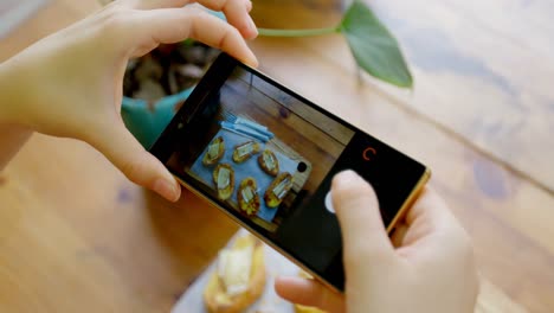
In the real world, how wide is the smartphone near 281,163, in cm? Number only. 8.1
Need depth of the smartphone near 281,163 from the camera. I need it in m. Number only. 0.483
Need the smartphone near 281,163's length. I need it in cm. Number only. 14.0
